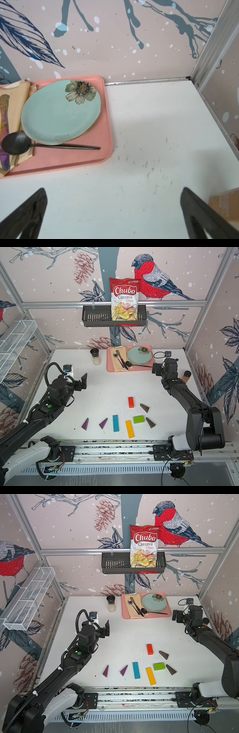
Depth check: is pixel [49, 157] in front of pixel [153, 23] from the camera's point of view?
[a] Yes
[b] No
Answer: a
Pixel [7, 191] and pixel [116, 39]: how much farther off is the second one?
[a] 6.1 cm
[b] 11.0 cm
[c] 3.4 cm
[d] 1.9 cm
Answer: b
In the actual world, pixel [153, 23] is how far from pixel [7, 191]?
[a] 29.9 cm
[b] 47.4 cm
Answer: b
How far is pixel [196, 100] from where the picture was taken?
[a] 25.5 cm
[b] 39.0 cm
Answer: b
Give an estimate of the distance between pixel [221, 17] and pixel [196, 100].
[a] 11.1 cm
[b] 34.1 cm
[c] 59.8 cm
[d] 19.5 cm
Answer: d
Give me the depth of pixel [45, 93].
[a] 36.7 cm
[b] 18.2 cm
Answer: a
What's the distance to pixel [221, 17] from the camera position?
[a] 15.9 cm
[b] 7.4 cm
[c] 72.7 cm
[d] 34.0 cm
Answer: d
